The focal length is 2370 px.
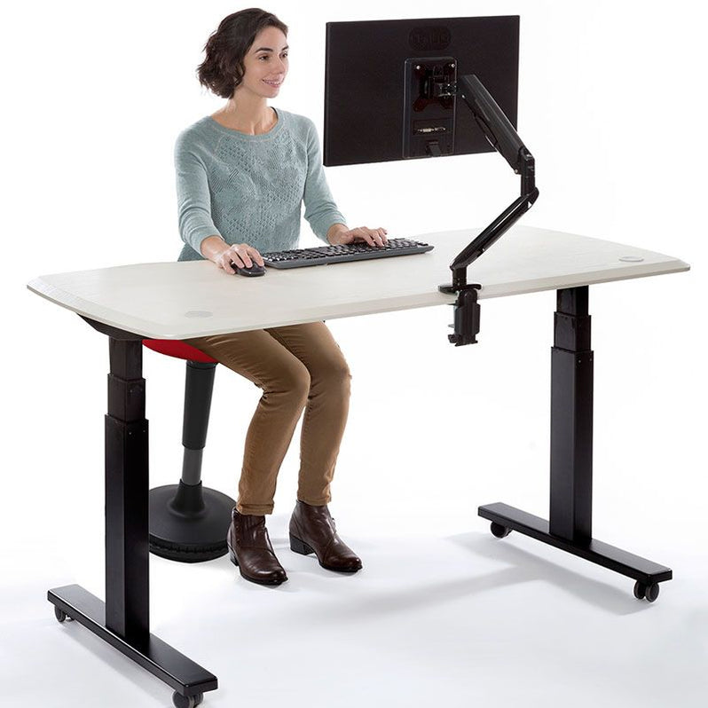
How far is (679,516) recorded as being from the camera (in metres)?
6.16

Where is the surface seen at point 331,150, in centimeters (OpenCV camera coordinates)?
(-5, -43, 502)

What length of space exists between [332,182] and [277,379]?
2.80m

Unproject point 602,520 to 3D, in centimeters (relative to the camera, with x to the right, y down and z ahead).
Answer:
(65, 43, 616)

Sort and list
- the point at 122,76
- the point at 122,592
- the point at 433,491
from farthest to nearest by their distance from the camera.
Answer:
1. the point at 122,76
2. the point at 433,491
3. the point at 122,592

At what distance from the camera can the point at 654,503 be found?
631 cm

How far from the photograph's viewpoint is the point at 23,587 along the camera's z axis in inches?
214

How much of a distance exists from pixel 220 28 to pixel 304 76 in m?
2.51

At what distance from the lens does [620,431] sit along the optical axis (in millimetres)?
7146

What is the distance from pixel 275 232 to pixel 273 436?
539 millimetres

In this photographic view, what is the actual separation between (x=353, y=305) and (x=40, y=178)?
3185 millimetres

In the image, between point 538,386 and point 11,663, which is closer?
point 11,663

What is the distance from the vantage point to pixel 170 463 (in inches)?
266

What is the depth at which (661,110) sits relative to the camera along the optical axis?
326 inches

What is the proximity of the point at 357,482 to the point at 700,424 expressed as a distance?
123 centimetres

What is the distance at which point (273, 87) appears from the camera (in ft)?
18.0

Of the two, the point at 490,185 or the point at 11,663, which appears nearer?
the point at 11,663

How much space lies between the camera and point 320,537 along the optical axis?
5675mm

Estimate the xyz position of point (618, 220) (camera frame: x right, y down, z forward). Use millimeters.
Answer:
(931, -469, 8329)

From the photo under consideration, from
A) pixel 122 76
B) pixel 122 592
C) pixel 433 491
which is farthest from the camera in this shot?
pixel 122 76

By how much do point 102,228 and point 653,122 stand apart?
1.99m

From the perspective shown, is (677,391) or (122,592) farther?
(677,391)

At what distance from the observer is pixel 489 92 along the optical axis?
519cm
